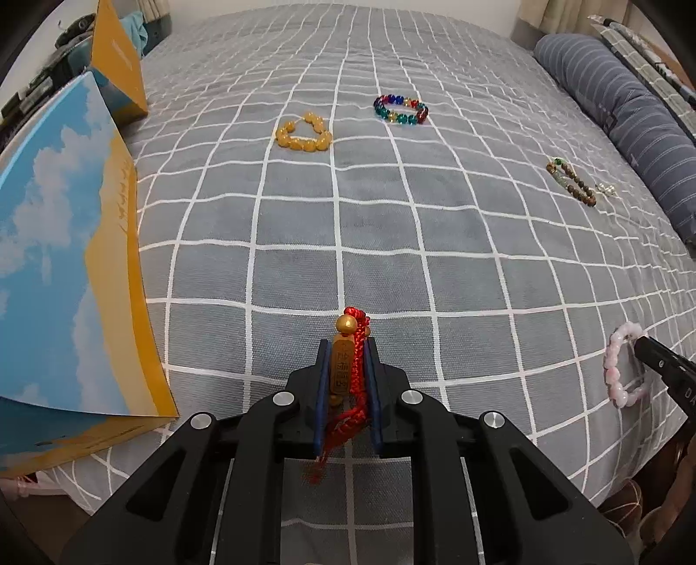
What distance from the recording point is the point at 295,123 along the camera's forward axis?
0.656 feet

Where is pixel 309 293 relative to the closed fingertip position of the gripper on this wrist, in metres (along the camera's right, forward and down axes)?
(-0.019, 0.006, -0.031)

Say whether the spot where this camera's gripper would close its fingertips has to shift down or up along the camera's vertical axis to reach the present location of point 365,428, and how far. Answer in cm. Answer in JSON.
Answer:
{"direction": "down", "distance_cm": 2.8}

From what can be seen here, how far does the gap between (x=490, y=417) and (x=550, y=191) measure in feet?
0.76

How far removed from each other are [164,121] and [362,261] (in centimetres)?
30.3

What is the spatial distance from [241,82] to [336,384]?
390 millimetres

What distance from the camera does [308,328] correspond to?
0.13 metres

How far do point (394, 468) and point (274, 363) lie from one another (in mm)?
74

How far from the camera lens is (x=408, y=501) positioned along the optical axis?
9.1 centimetres

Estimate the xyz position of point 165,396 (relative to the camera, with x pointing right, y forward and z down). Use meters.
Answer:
(-0.088, 0.101, 0.054)

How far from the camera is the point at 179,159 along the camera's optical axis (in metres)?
0.18

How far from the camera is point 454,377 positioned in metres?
0.12

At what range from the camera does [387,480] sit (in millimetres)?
96

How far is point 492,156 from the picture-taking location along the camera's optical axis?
7.76 inches

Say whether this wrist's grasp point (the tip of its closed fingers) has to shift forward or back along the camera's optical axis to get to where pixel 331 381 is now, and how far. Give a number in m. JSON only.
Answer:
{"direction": "back", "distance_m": 0.030}

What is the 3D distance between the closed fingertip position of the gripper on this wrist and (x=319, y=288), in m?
0.04

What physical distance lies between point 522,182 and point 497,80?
0.44m

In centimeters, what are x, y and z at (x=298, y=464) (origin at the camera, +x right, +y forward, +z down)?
(-2.1, 9.9, 8.0)

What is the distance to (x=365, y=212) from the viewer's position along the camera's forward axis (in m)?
0.16

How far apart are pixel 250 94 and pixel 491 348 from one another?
13.43 inches

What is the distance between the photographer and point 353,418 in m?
0.09

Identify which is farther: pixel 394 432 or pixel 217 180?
pixel 217 180

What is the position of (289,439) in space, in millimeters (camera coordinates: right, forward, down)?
(-15, 63, 41)

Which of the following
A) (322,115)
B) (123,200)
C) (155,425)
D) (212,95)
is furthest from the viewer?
(212,95)

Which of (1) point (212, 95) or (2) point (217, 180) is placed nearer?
(2) point (217, 180)

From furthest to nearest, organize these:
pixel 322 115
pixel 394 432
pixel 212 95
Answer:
pixel 212 95
pixel 322 115
pixel 394 432

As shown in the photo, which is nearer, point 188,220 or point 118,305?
point 118,305
